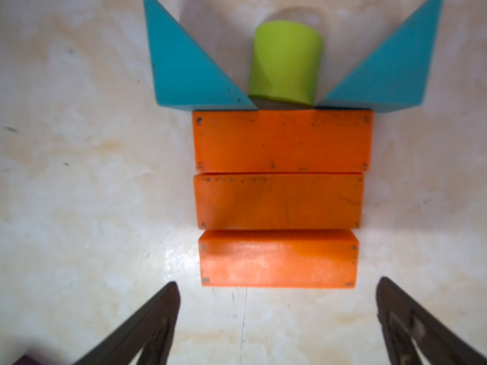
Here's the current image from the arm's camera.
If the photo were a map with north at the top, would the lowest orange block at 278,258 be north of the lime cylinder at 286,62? no
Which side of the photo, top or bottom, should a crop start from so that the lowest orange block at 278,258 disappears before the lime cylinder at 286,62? bottom
